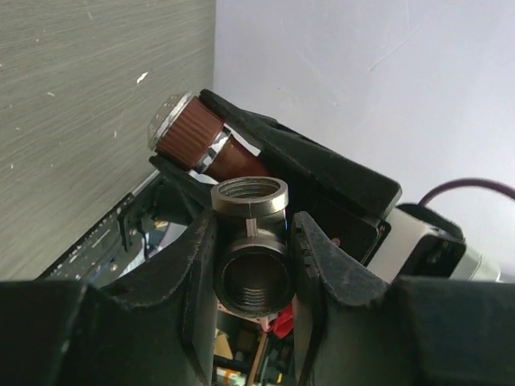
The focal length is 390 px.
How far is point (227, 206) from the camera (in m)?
0.13
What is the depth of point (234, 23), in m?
0.75
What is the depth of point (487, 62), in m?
0.68
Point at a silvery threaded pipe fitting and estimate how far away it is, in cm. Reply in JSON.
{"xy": [254, 289], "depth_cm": 12.2}
